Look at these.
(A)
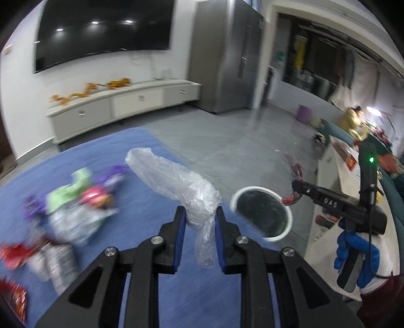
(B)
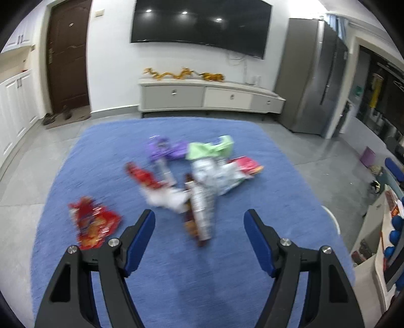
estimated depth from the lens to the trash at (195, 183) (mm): 232
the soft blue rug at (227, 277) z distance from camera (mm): 167
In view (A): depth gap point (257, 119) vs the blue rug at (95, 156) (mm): 1785
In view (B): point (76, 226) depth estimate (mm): 181
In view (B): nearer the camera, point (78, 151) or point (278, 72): point (78, 151)
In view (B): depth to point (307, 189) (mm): 308
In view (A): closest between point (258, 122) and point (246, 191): point (246, 191)
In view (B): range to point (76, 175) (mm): 257
